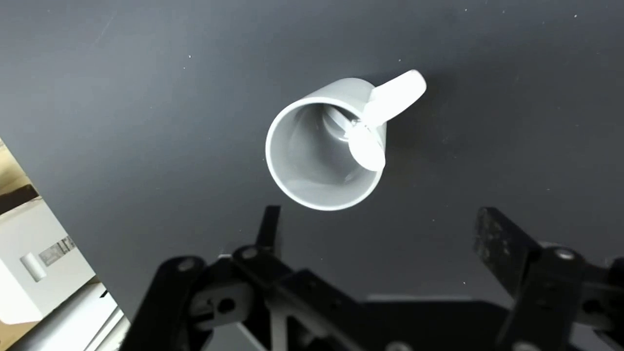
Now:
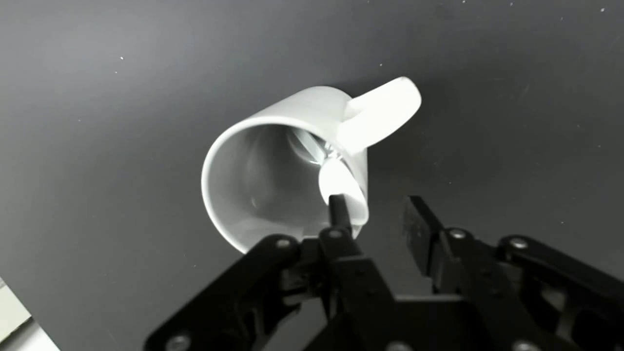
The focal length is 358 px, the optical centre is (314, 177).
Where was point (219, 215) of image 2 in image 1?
[278, 174]
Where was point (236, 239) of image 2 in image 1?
[290, 192]
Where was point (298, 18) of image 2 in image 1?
[332, 23]
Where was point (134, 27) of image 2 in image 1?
[200, 32]
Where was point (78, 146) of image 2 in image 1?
[149, 130]
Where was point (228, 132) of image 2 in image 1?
[289, 109]
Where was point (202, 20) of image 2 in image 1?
[255, 26]
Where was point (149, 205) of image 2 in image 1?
[205, 180]
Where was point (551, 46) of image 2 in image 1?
[537, 42]
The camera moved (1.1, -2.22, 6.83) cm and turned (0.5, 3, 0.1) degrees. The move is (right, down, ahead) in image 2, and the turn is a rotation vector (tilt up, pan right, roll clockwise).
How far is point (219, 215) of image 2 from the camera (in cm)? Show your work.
Same point in image 1: (278, 174)
Lens distortion: small
Without the rotation = (278, 174) rotated by (-0.5, -3, -0.1) degrees = (259, 177)
Disparity in x = 259 - 219 = 40 px
Pixels from centre = 259 - 314 = -55 px
Depth = (focal length * move right - pixels from centre * move ahead) / disparity = (358 * 1.1 - (-55) * 6.83) / 40 = (393.8 - (-375.65)) / 40 = 769.45 / 40 = 19.2 cm
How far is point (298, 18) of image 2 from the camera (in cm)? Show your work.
Same point in image 1: (332, 23)
Lens distortion: small
Without the rotation = (332, 23) rotated by (-0.5, -3, -0.1) degrees = (313, 27)
Disparity in x = 313 - 298 = 15 px
Pixels from centre = 313 - 314 = -1 px
Depth = (focal length * move right - pixels from centre * move ahead) / disparity = (358 * 1.1 - (-1) * 6.83) / 15 = (393.8 - (-6.83)) / 15 = 400.63 / 15 = 26.7 cm
